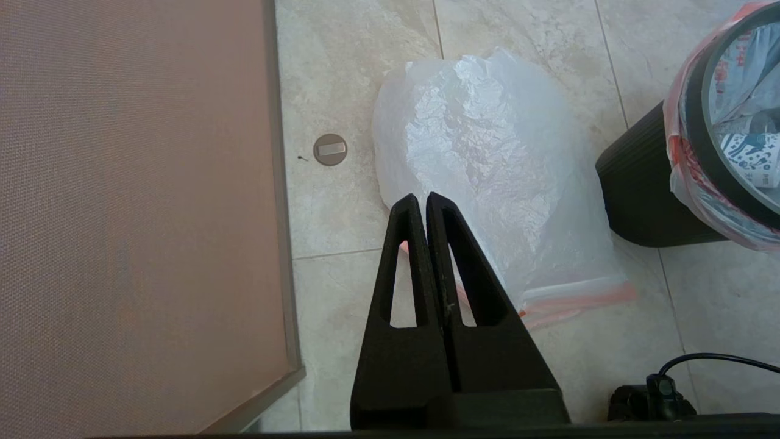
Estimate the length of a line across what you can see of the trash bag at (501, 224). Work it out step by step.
True size ≈ 42.1 cm
Edges: (453, 60), (532, 325)
Apparent size = √((532 - 453)² + (325 - 60)²) = 277 px
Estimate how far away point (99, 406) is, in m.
0.241
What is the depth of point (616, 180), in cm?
59.8
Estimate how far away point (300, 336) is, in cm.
63.0
